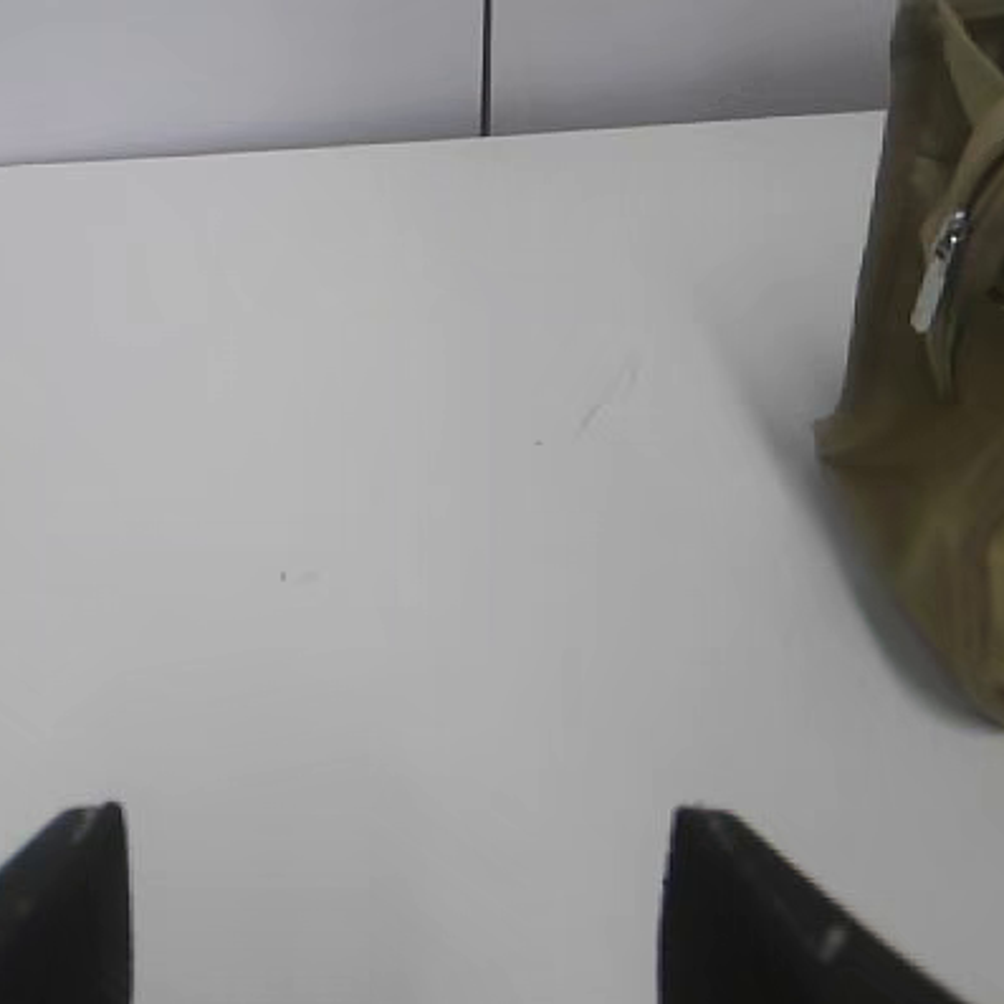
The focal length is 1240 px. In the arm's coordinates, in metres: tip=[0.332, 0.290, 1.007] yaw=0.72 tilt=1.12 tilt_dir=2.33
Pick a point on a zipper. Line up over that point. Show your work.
Zipper: pixel (969, 213)
Where the gripper would land: below the picture
Gap right in the picture ≈ 0.162 m
Gap up in the picture ≈ 0.267 m
Picture right, in the arm's axes = (cos(yaw), sin(yaw)) = (cos(0.72), sin(0.72)) = (0.752, 0.659)
Picture up, in the arm's axes = (-sin(yaw), cos(yaw)) = (-0.659, 0.752)
Move = gap right · picture right + gap up · picture up = 0.162 · (0.752, 0.659) + 0.267 · (-0.659, 0.752) = (-0.054, 0.308) m
Goal = tip + move = (0.332, 0.290) + (-0.054, 0.308) = (0.278, 0.598) m
Distance to move = √((-0.054)² + 0.308²) = 0.313 m
Lined up before the move (within 0.02 m)? 0.313 ≥ 0.02, so no
